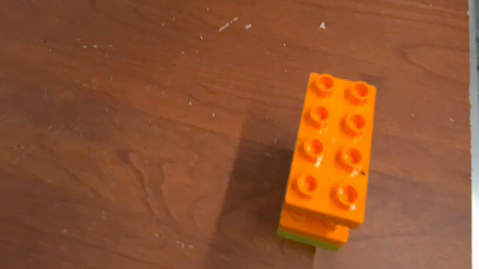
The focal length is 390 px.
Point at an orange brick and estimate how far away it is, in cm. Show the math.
Location: (327, 186)
Edges: (321, 221), (350, 81)
Size in pixels = sqrt((350 - 321)^2 + (221 - 81)^2) = 143 px
True size ≈ 6.5 cm
Distance = focal length * true size / size in pixels = 390 * 6.5 / 143 = 17.7 cm
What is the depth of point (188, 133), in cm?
24.7
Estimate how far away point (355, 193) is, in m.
0.16
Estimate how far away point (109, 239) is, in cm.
21.7
